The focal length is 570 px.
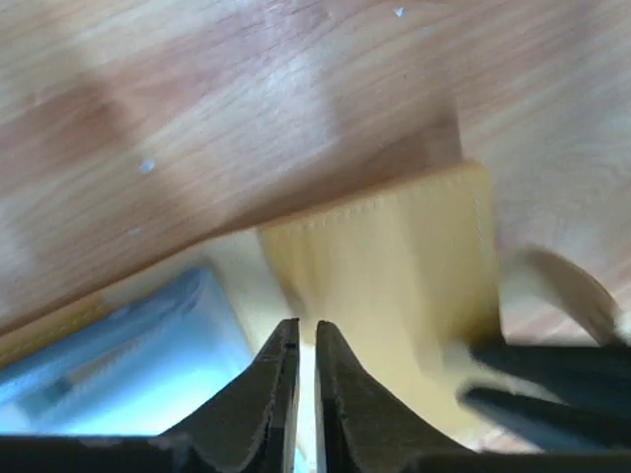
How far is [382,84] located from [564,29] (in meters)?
0.055

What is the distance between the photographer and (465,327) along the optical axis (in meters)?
0.167

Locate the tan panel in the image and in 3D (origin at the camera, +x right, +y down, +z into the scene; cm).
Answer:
(394, 273), at (2.1, 1.0, 15.7)

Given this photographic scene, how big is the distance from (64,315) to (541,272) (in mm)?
147

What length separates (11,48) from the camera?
110 millimetres

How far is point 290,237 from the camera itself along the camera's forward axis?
0.147 metres

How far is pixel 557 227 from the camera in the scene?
19.5cm

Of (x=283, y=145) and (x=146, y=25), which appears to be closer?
(x=146, y=25)

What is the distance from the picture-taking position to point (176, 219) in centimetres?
14.0

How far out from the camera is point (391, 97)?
147 millimetres

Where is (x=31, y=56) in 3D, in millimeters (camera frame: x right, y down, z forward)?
(-55, -35, 112)

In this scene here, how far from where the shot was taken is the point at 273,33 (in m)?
0.128

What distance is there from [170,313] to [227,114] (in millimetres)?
50

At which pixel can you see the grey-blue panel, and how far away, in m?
(102,367), 0.139 m

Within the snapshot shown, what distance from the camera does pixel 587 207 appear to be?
0.196 metres

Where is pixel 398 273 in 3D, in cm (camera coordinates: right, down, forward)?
(2.3, 1.0, 15.7)

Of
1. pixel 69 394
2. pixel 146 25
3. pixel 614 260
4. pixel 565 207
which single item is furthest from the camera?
pixel 614 260

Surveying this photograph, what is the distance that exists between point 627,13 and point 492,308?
0.297ft

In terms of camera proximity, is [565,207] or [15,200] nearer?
[15,200]
